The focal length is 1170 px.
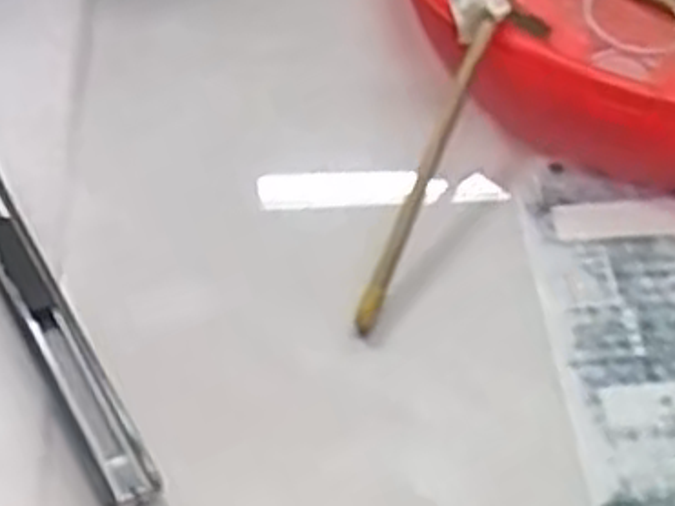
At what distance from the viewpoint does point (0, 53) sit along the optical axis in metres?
0.396

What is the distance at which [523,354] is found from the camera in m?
0.339

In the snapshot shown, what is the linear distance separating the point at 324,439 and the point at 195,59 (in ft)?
0.500

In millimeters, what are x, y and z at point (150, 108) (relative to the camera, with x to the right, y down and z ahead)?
(-61, -48, 390)

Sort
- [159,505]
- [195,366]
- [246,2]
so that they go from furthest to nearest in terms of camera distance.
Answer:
[246,2], [195,366], [159,505]

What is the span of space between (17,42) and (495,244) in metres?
0.174

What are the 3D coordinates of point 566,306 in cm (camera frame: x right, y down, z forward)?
(6.9, 1.6, 35.0)

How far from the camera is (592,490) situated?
1.026 feet

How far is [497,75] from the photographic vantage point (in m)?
0.380

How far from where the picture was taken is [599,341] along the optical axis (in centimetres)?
34.4

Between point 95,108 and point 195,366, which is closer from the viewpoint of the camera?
point 195,366

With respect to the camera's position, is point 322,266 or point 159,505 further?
point 322,266

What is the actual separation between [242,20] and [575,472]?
20.4 cm

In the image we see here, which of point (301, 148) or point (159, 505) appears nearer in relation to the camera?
point (159, 505)

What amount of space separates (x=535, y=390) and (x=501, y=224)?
6.1cm

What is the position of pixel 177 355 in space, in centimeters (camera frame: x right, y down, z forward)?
(-4.6, 3.0, 34.0)

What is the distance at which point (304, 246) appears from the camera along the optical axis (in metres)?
0.361

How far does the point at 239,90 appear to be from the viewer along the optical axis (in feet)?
1.326

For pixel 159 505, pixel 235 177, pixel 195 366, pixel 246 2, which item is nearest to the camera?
pixel 159 505

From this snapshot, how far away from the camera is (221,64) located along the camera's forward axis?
41.0cm

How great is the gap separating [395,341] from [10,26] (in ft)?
0.572

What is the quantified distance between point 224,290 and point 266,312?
0.049ft

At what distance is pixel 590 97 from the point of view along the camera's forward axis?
1.266ft
